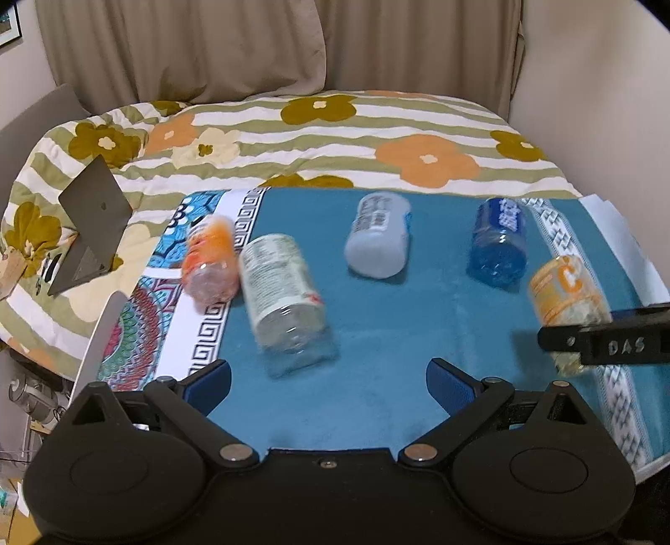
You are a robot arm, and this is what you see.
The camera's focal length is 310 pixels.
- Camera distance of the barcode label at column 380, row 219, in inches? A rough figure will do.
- 11 inches.
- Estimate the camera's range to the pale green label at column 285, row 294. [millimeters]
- 235 millimeters.
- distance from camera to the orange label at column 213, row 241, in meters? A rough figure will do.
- 0.28 meters.
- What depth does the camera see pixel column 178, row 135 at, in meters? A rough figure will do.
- 0.95 meters.
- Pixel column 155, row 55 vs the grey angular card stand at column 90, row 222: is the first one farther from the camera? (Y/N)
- Y.
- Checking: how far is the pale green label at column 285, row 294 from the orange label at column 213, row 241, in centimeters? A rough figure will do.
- 10 centimeters.
